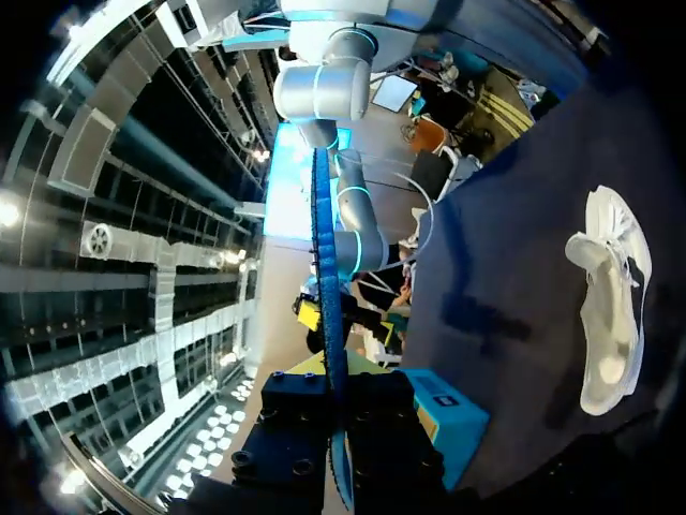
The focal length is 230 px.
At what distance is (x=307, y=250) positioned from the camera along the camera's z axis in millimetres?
2349

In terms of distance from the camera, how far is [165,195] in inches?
144.83

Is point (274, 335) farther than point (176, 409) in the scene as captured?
No

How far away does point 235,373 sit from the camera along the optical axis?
6.10 m

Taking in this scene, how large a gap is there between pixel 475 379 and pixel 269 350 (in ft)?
8.16

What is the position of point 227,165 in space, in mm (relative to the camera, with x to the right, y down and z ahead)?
(-3179, -2730, 5412)

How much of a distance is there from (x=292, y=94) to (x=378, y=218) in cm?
186.9

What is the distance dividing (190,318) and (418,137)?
561.9 centimetres

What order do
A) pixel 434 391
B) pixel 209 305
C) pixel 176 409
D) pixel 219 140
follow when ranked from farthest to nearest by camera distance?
pixel 209 305 → pixel 219 140 → pixel 176 409 → pixel 434 391

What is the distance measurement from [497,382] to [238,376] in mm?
7573

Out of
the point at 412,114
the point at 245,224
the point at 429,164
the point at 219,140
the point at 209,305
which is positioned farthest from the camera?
the point at 245,224

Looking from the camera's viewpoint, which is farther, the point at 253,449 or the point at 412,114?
the point at 412,114

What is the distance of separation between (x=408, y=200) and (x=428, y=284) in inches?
59.51

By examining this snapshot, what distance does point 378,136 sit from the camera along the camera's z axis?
7.087 ft

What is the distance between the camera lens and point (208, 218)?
5.29 meters

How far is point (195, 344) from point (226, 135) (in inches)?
219.70

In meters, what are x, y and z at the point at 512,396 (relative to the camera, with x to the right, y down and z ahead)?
(0.338, 0.262, 0.289)

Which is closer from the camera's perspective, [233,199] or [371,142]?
[371,142]

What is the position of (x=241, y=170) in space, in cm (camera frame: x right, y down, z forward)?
(-301.0, -281.9, 603.6)

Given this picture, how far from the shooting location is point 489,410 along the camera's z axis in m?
0.34

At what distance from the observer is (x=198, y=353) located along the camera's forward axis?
4735mm

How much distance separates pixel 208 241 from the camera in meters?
5.47

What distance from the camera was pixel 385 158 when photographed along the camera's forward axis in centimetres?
213.1
